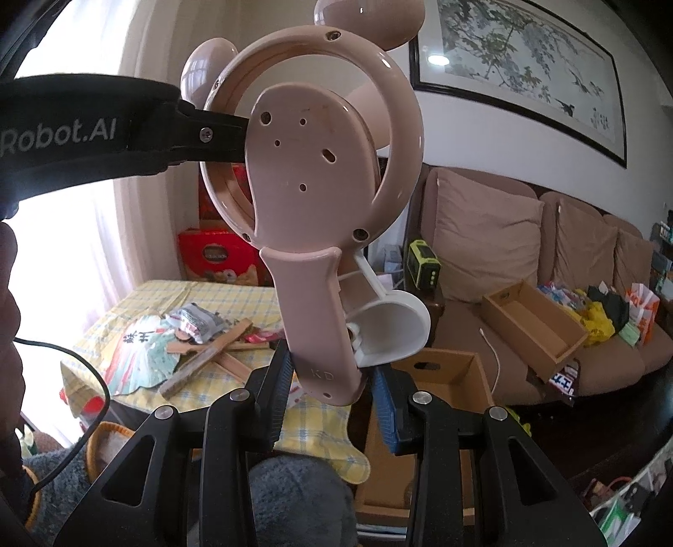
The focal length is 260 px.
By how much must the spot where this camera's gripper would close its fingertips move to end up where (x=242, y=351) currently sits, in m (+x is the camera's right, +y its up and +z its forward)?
(-0.153, -0.089, 0.285)

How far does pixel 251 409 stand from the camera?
0.07 metres

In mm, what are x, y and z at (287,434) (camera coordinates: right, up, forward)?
(-53, -192, 275)

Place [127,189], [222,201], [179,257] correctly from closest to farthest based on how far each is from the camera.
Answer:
[222,201]
[127,189]
[179,257]

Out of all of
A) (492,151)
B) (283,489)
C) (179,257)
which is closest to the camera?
(283,489)

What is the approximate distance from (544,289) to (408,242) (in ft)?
2.06

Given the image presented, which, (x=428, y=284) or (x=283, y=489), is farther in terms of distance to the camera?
(x=428, y=284)

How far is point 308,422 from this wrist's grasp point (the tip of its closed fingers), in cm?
22.3

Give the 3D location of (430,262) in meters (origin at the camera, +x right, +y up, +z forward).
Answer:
(0.251, 0.041, 0.619)

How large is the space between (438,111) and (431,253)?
2.727 feet

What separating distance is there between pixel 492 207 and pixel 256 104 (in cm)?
107.2

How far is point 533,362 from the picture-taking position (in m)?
0.55

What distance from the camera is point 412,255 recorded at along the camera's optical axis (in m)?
0.71

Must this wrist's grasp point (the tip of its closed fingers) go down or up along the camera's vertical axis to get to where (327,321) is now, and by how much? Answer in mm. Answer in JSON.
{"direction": "up", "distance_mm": 21}

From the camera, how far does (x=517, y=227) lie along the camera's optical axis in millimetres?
853

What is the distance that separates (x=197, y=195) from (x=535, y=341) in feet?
4.18

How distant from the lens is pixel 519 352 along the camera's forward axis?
609 mm

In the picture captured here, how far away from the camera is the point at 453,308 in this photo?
86.0cm

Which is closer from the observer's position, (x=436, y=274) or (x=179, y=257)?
(x=436, y=274)

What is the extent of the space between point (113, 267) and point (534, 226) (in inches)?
62.31

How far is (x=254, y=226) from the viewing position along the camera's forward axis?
9.7 centimetres

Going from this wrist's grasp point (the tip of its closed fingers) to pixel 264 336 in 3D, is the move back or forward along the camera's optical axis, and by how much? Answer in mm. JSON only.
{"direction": "forward", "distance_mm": 296}

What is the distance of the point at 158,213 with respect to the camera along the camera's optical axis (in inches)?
26.89

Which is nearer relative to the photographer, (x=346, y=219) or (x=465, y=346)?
(x=346, y=219)

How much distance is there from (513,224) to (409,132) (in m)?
1.10

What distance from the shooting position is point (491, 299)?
29.05 inches

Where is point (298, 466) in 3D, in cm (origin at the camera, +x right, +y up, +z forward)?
(-3.7, -21.6, 23.9)
